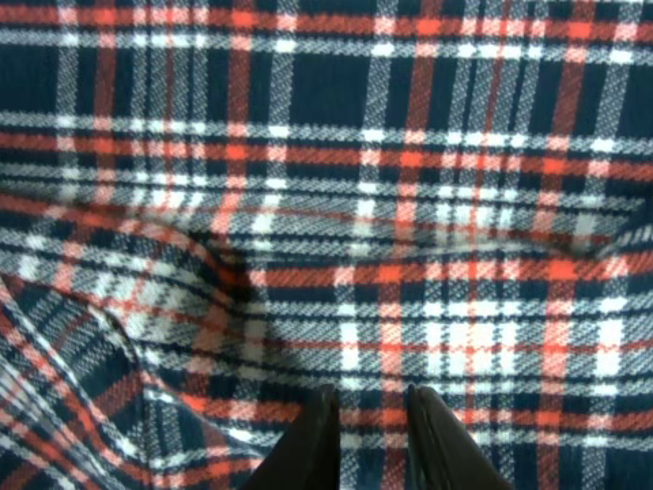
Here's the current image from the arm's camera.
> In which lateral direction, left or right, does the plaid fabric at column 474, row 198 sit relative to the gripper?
right
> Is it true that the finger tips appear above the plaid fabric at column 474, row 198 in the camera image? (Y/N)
N
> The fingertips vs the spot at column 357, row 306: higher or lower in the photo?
lower
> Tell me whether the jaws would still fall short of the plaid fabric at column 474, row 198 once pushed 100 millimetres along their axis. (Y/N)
N
